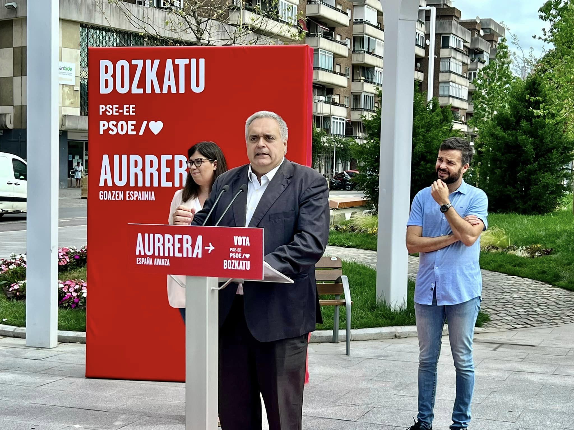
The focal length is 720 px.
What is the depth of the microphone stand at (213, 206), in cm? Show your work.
Edges: (227, 184), (202, 224)
Real size parallel to the image plane ≈ 22.8 cm
Apparent size = √((227 − 202)² + (224 − 184)²) = 47 px
Distance from the camera = focal length × real size ÷ apparent size = 720 × 22.8 ÷ 47 = 349.3 cm
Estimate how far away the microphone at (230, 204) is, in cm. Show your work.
Edges: (245, 184), (215, 226)
Real size parallel to the image plane ≈ 24.0 cm
Apparent size = √((245 − 215)² + (226 − 184)²) = 52 px
Distance from the camera = focal length × real size ÷ apparent size = 720 × 24.0 ÷ 52 = 332.3 cm
